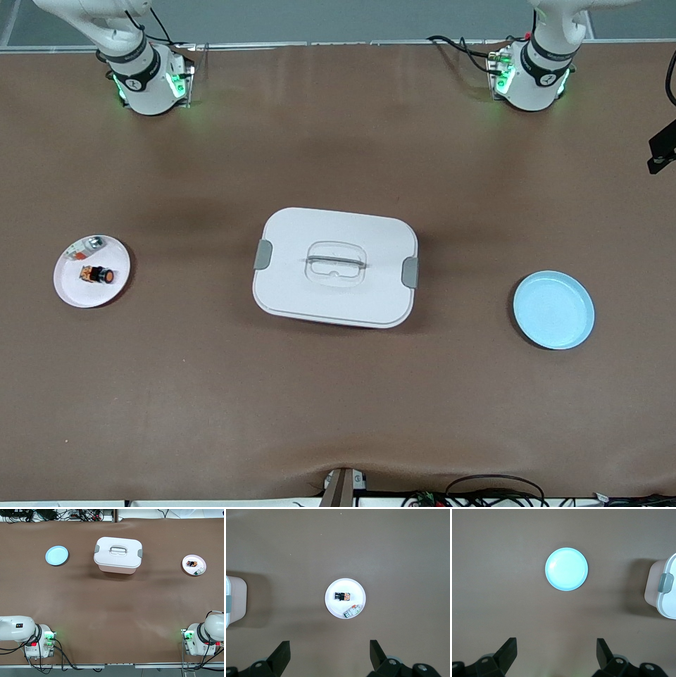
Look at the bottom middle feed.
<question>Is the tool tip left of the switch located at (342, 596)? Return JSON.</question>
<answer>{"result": true}</answer>
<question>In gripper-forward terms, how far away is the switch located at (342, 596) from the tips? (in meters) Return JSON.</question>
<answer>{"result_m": 0.442}</answer>
